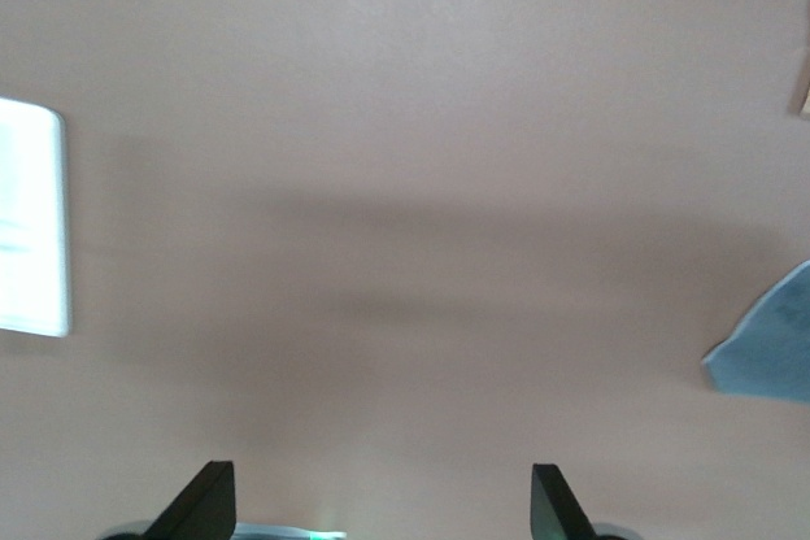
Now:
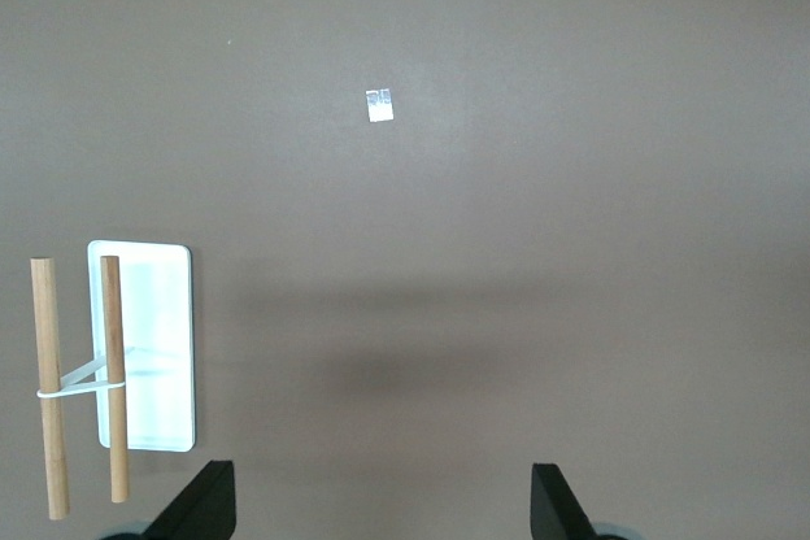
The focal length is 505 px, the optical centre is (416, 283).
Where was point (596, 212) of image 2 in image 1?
[517, 135]
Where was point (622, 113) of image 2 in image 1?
[561, 27]
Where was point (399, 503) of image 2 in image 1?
[281, 409]
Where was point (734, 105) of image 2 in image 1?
[682, 37]
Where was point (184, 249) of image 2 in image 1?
[53, 115]
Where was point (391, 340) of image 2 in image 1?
[283, 246]
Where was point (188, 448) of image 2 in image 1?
[62, 334]
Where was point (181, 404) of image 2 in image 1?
[49, 286]
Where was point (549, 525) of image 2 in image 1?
on the gripper
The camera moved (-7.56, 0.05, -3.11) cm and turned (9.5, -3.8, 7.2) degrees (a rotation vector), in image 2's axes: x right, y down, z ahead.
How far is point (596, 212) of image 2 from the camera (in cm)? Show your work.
Same point in image 1: (517, 135)
Lens distortion: small
Without the rotation = (517, 135) rotated by (-9.5, 3.8, -7.2) degrees = (534, 208)
Disparity in x = 534 - 596 = -62 px
Pixels from centre = 534 - 416 = 118 px
Depth = (focal length * move right - pixels from centre * move ahead) / disparity = (505 * (-7.56) - 118 * (-3.11)) / (-62) = (-3817.8 - (-366.98)) / (-62) = -3450.82 / (-62) = 55.7 cm
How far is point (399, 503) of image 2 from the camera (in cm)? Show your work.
Same point in image 1: (281, 409)
Lens distortion: small
Without the rotation = (281, 409) rotated by (-9.5, 3.8, -7.2) degrees = (332, 515)
Disparity in x = 332 - 399 = -67 px
Pixels from centre = 332 - 416 = -84 px
Depth = (focal length * move right - pixels from centre * move ahead) / disparity = (505 * (-7.56) - (-84) * (-3.11)) / (-67) = (-3817.8 - 261.24) / (-67) = -4079.04 / (-67) = 60.9 cm
